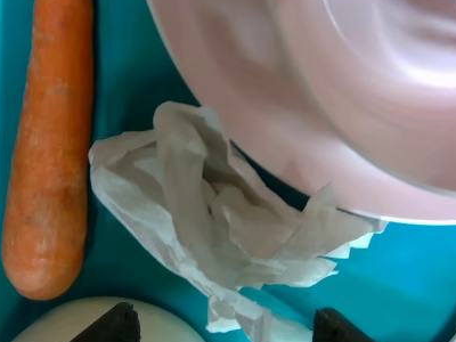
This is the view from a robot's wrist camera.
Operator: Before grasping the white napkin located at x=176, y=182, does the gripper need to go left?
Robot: yes
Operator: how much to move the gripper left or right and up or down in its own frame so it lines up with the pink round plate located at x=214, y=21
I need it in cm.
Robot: Move the gripper 0.3 cm to the left and 7.0 cm up.
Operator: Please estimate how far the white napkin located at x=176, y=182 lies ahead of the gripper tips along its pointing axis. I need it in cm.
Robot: It's 2.2 cm.
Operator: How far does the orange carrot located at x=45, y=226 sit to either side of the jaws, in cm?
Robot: Something like 6.1 cm to the left.
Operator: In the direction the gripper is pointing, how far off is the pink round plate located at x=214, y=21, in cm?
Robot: Roughly 4.5 cm ahead of the tips.
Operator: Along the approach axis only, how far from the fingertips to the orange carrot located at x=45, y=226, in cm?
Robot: Roughly 3.7 cm.
